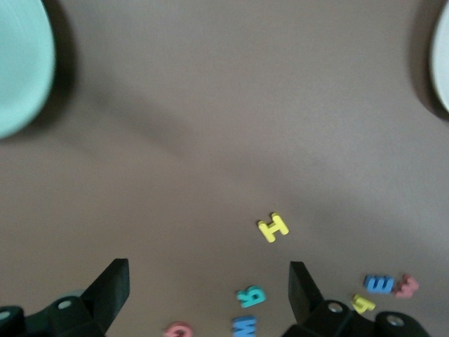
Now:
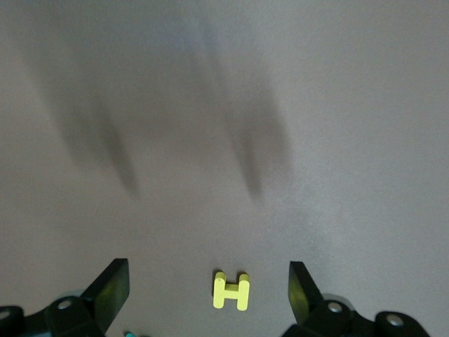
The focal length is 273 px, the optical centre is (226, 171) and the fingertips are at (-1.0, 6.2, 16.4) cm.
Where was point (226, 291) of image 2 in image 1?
[269, 228]
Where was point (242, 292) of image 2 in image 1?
[280, 224]
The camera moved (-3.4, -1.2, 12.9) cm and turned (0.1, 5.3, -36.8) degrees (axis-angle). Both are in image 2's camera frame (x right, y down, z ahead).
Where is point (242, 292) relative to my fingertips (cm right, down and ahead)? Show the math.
In image 1: (280, 224)
Lens distortion: small
Without the rotation = (280, 224) rotated by (-0.1, -5.3, 36.8) degrees = (214, 238)
Parallax in y = 238 − 292 = -54 px
Pixels from centre = 238 − 171 = 67 px
Depth = (focal length × move down − pixels from centre × move ahead) / parallax = (273 × (-1.2) − 67 × 12.9) / (-54) = (-327.6 − 864.3) / (-54) = -1191.9 / (-54) = 22.1 cm
Right of the camera = (x − centre x) × depth / focal length = (242 − 226) × 22.1 / 273 = 1.3 cm
Down from the camera = (y − centre y) × depth / focal length = (292 − 171) × 22.1 / 273 = 9.8 cm
From the fingertips = (right, down, depth) − fingertips = (1.3, 9.8, 22.1) − (-1.0, 6.2, 16.4) = (2.3, 3.6, 5.7) cm
Between the fingers? no
